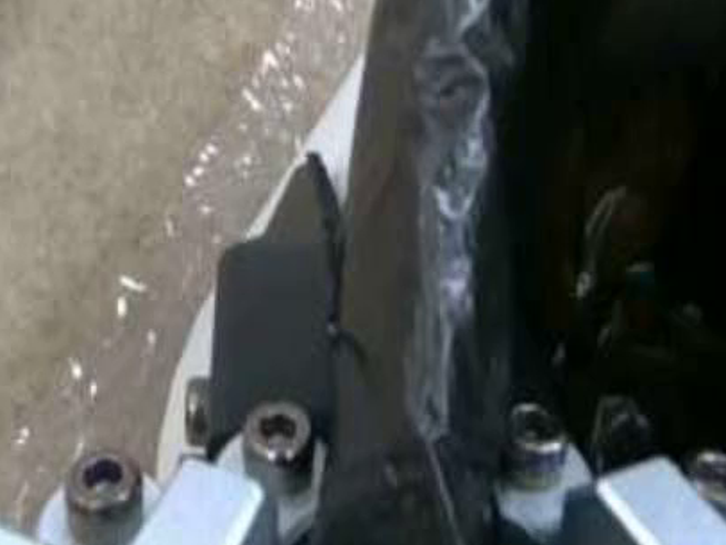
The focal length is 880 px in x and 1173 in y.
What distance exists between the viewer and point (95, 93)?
40.5 cm

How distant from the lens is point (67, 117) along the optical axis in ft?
1.304

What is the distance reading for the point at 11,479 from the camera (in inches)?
13.57

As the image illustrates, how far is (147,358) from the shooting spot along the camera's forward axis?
37.5 centimetres

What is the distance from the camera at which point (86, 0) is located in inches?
16.46

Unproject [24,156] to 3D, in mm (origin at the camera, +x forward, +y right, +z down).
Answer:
(386, -156, -40)

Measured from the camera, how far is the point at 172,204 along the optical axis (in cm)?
40.0

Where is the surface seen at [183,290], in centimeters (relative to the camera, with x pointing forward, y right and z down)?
(39.0, -8.2, 0.6)

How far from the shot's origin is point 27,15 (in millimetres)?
407

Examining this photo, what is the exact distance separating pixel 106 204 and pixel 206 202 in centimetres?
4.6

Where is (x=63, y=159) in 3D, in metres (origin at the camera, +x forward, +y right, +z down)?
(0.391, -0.139, -0.039)

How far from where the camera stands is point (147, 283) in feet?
1.263

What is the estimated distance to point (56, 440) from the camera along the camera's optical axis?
0.354 m
